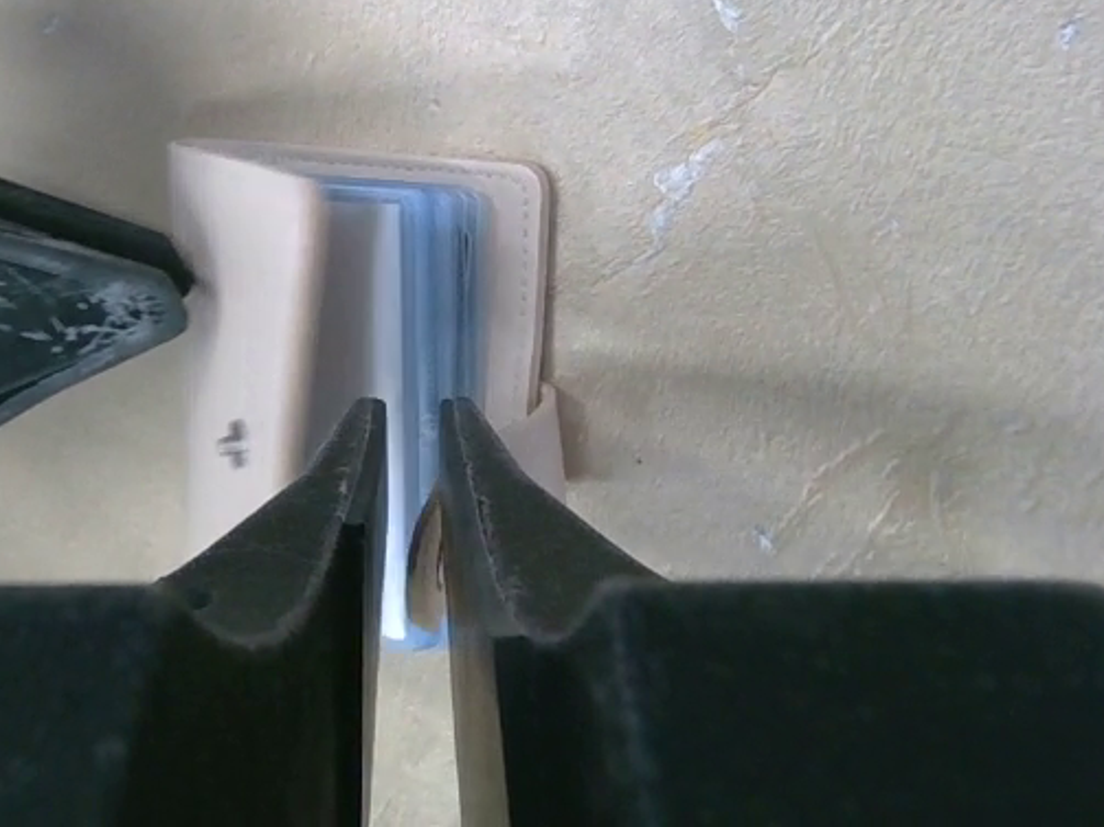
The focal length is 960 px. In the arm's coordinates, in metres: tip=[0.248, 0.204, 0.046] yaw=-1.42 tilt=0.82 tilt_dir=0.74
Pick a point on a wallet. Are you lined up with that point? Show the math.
Wallet: pixel (367, 257)
Where the gripper would land if lowered vertically: (499, 365)
Offset right in the picture: about -0.013 m
Offset up in the picture: about 0.022 m
Picture right, in the arm's axes = (cos(yaw), sin(yaw)) = (cos(-1.42), sin(-1.42)) = (0.150, -0.989)
Picture up, in the arm's axes = (-sin(yaw), cos(yaw)) = (0.989, 0.150)
Move = offset right * picture right + offset up * picture up = -0.013 * (0.150, -0.989) + 0.022 * (0.989, 0.150) = (0.020, 0.016) m
Goal = tip + move = (0.248, 0.204) + (0.020, 0.016) = (0.268, 0.220) m
Distance to move = sqrt(0.020^2 + 0.016^2) = 0.026 m
Lined up (within 0.02 m)? 0.026 >= 0.02, so no
